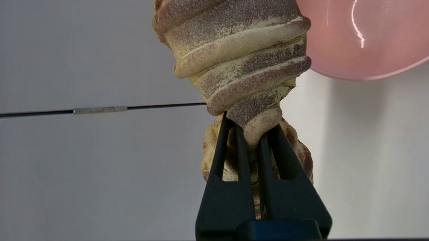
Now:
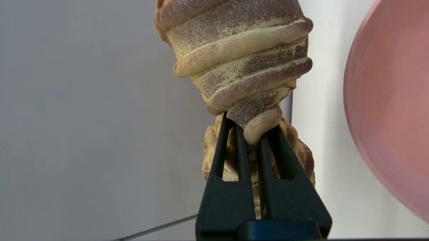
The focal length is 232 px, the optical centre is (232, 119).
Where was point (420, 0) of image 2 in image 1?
out of view
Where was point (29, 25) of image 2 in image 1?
out of view
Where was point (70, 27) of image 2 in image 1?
out of view
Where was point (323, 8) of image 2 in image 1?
out of view
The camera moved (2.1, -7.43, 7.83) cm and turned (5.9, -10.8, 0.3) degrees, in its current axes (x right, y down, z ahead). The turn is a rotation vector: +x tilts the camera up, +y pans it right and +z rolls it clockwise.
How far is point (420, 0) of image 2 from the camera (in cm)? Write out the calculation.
Match in image 1: out of view, so can't triangulate
Depth: about 12.3 cm
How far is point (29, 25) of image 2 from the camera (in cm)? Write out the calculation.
Match in image 1: out of view, so can't triangulate
Depth: about 29.3 cm
